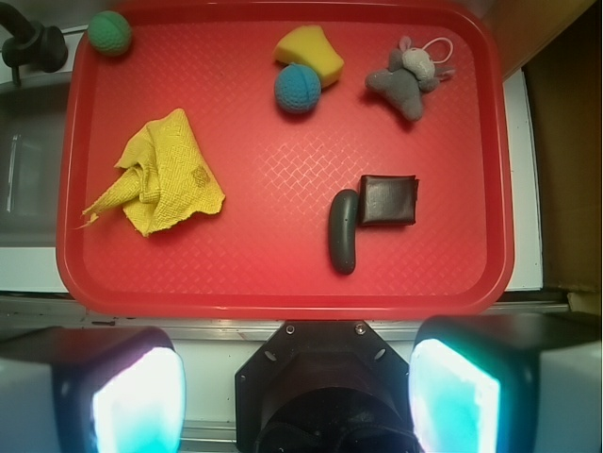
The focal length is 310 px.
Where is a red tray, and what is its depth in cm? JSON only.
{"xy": [274, 274], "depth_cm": 27.9}
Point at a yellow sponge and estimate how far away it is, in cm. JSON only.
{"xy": [310, 49], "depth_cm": 26.8}
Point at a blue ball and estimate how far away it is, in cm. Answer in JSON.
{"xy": [299, 87], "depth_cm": 26.2}
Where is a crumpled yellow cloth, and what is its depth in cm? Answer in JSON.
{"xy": [161, 174], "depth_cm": 24.4}
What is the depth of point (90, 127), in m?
0.290
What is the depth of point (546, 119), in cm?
27.3
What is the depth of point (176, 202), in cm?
24.5
